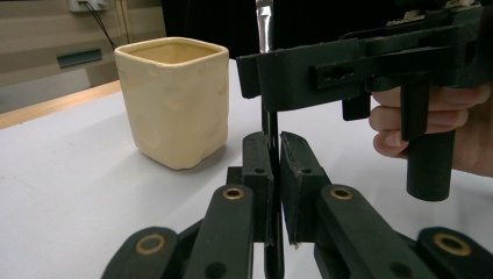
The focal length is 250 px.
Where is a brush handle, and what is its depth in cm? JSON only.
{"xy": [268, 119], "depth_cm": 9.6}
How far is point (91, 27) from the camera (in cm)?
125.1
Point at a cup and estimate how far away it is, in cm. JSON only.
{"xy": [174, 99], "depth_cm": 20.3}
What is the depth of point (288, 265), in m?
0.178
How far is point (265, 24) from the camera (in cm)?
12.4
